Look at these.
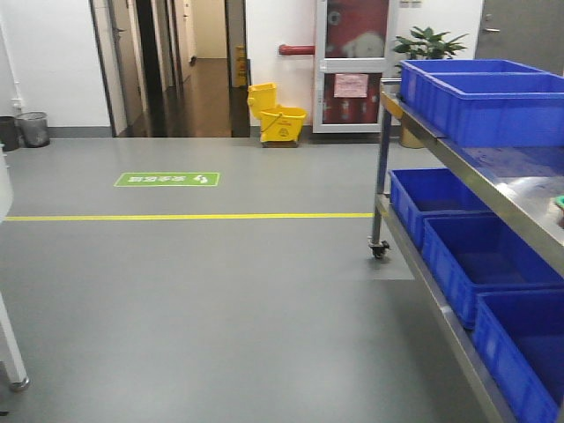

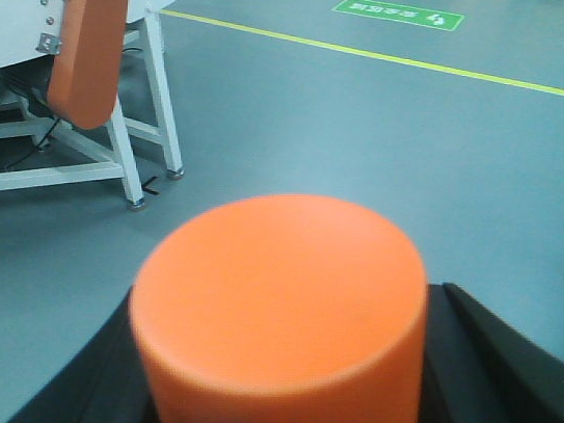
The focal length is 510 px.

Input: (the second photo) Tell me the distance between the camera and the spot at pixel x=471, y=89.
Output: approximately 2.3 metres
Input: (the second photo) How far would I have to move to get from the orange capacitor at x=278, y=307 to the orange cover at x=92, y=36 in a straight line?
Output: approximately 1.3 metres
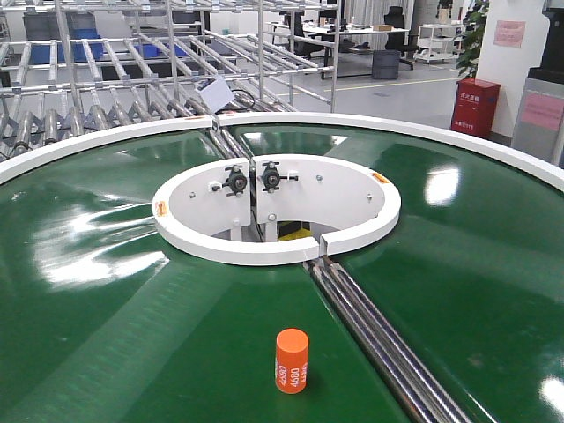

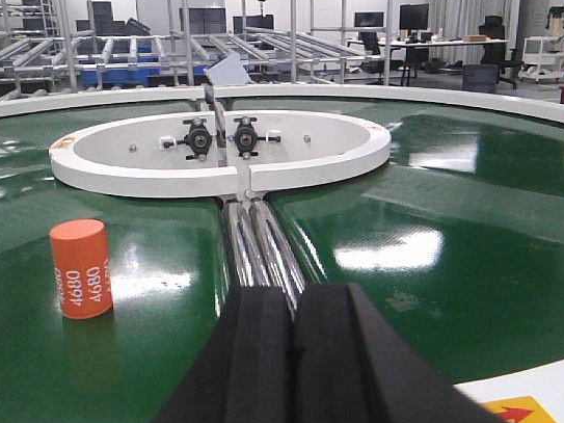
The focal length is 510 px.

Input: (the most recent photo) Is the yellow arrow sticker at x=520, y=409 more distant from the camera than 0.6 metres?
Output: no
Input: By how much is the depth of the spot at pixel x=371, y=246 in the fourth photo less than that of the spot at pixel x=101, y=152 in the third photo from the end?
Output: 1.2 metres
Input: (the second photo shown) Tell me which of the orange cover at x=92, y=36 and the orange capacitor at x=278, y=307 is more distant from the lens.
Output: the orange cover
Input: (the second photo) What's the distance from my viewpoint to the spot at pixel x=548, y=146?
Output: approximately 1.9 metres
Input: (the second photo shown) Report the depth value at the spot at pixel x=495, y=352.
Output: approximately 0.1 metres
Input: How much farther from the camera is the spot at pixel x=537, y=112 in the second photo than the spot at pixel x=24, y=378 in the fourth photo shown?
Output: 1.8 metres
